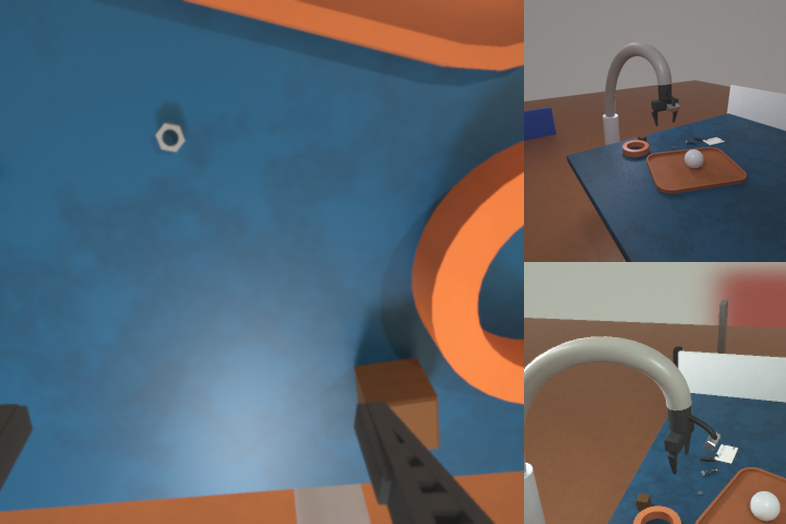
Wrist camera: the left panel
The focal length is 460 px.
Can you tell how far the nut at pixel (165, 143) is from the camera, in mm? About 173 millimeters from the camera.
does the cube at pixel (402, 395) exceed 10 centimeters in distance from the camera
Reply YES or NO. YES
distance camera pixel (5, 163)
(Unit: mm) I'd estimate 178 millimeters.
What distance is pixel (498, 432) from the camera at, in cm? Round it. It's roughly 24 centimeters from the lens.
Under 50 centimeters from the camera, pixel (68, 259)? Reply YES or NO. YES
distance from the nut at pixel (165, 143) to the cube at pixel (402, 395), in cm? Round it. Around 14 centimeters.
